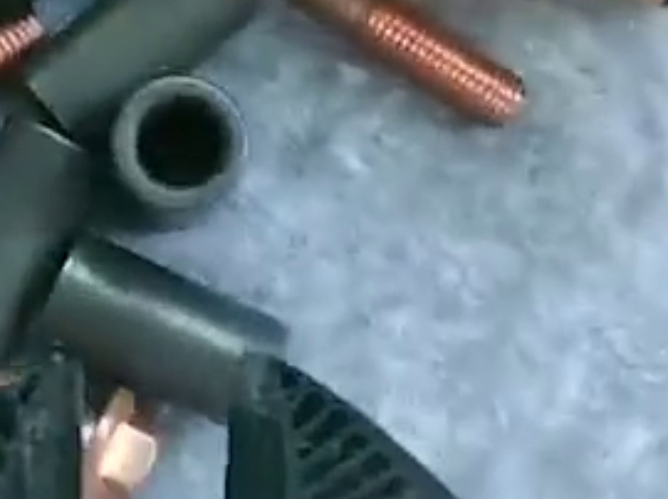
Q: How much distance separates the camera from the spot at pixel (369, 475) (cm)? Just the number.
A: 10.9
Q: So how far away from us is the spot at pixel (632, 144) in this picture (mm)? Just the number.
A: 176
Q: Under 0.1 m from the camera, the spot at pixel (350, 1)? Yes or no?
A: No
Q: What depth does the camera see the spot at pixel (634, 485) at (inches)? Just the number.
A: 6.9
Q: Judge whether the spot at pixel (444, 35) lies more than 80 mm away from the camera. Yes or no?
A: Yes
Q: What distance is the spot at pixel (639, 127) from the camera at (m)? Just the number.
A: 0.177
